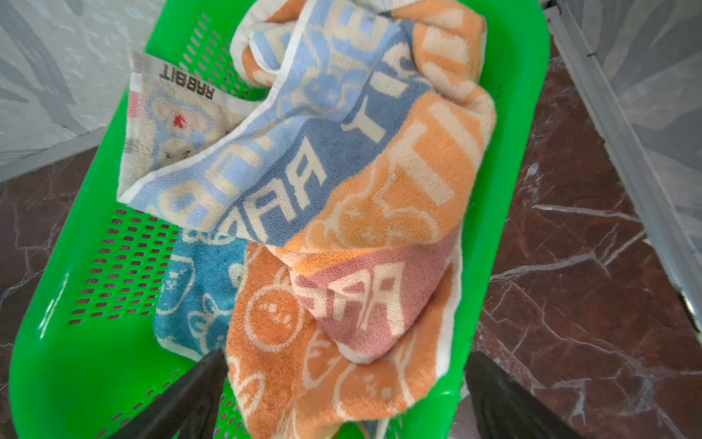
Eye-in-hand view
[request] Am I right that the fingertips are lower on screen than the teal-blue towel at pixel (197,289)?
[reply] yes
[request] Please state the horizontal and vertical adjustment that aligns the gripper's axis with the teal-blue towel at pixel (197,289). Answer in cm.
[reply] left 13.7 centimeters, then down 7.7 centimeters
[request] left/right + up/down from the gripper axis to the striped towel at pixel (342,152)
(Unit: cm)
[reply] right 0.2 centimeters, then up 5.2 centimeters
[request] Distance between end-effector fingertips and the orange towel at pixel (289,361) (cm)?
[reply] about 11.8 centimeters
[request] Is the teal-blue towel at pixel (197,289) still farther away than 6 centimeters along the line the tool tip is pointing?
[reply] yes
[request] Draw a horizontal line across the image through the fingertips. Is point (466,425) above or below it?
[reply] below
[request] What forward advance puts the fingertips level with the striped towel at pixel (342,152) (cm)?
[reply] about 10.4 centimeters
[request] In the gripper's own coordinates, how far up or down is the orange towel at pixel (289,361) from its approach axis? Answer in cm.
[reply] down 9.0 centimeters
